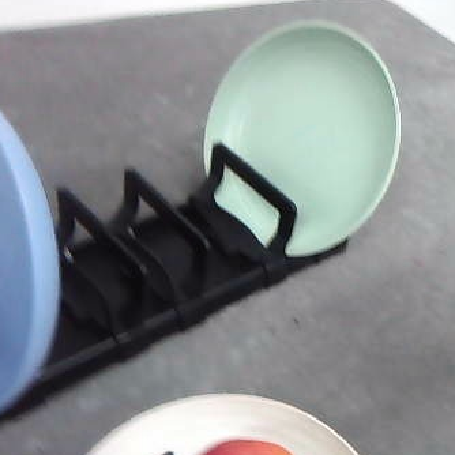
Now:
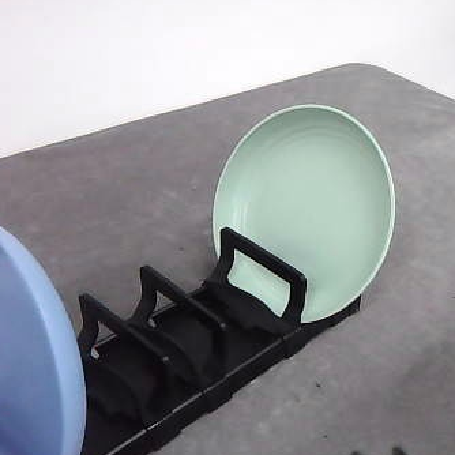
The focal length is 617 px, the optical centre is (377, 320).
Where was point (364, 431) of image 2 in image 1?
[337, 372]
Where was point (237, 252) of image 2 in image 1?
[228, 171]
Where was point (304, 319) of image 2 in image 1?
[289, 251]
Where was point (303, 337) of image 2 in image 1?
[285, 269]
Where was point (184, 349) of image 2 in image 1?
[162, 264]
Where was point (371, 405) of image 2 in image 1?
[347, 347]
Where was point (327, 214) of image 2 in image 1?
[328, 146]
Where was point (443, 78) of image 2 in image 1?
out of view
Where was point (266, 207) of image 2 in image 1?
[264, 129]
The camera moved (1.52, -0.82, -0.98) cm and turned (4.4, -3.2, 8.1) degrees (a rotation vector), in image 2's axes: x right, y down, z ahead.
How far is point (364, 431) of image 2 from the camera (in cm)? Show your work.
Match in image 1: (337, 372)
Lens distortion: small
With the camera's turn undone = (337, 372) rotated by (-4.4, 3.2, -8.1) degrees = (382, 423)
Parallax in x = 382 - 364 = 18 px
Pixels from centre = 382 - 377 = 5 px
Depth = (focal length * move right - pixels from centre * move ahead) / parallax = (617 * 1.52 - 5 * (-0.98)) / 18 = (937.84 - (-4.9)) / 18 = 942.74 / 18 = 52.4 cm
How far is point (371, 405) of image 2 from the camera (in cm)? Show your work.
Match in image 1: (347, 347)
Lens distortion: small
With the camera's turn undone = (347, 347) rotated by (-4.4, 3.2, -8.1) degrees = (389, 396)
Parallax in x = 389 - 371 = 18 px
Pixels from centre = 389 - 377 = 12 px
Depth = (focal length * move right - pixels from centre * move ahead) / parallax = (617 * 1.52 - 12 * (-0.98)) / 18 = (937.84 - (-11.76)) / 18 = 949.6 / 18 = 52.8 cm
